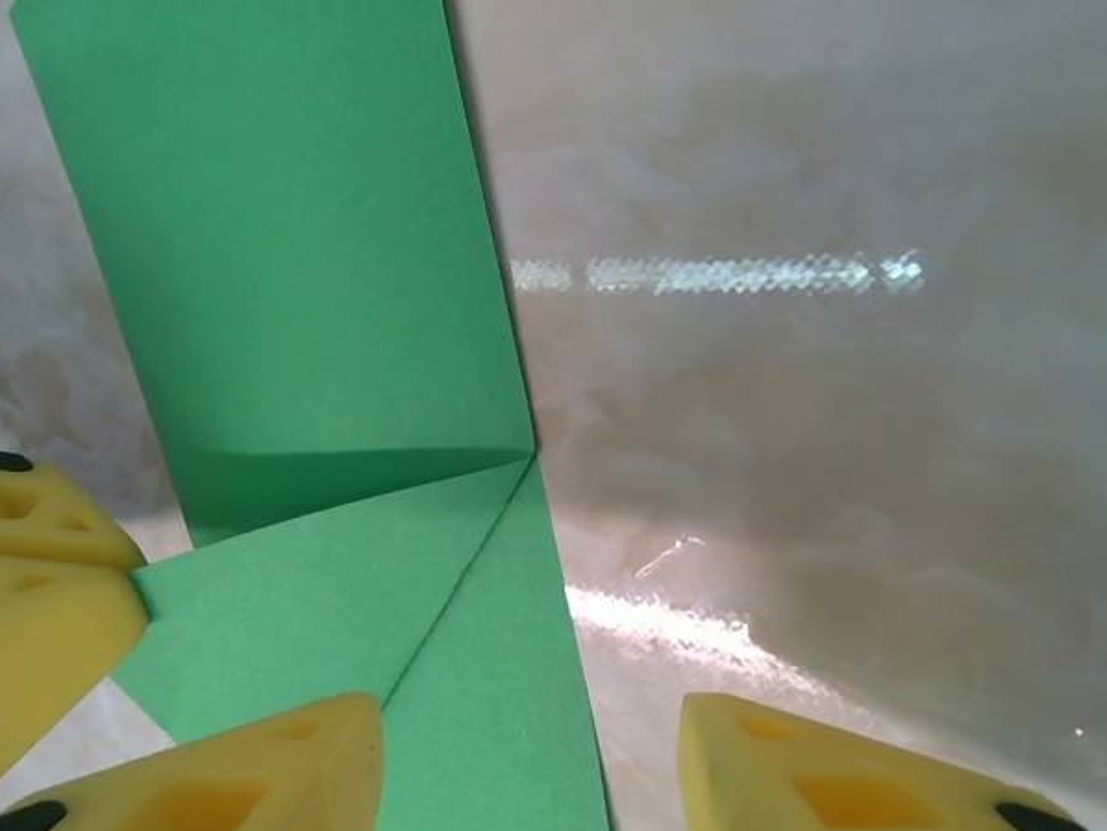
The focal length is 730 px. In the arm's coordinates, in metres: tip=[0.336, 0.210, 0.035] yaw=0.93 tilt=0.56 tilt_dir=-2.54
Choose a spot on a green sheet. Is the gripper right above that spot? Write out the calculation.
Green sheet: at (271, 156)
Spot straight below the gripper: (618, 635)
Offset right in the image ≈ -0.066 m
Offset up in the image ≈ 0.075 m
Image right, in the arm's axes = (cos(yaw), sin(yaw)) = (cos(0.93), sin(0.93)) = (0.598, 0.802)
Image up, in the arm's axes = (-sin(yaw), cos(yaw)) = (-0.802, 0.598)
Move = offset right · image right + offset up · image up = -0.066 · (0.598, 0.802) + 0.075 · (-0.802, 0.598) = (-0.100, -0.008) m
Goal = tip + move = (0.336, 0.210) + (-0.100, -0.008) = (0.236, 0.202) m
Length of the move = √((-0.100)² + (-0.008)²) = 0.100 m
Lined up (within 0.02 m)? 0.100 ≥ 0.02, so no
